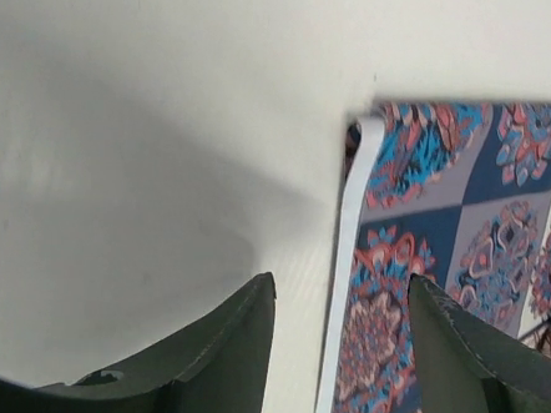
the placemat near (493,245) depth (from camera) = 271 millimeters
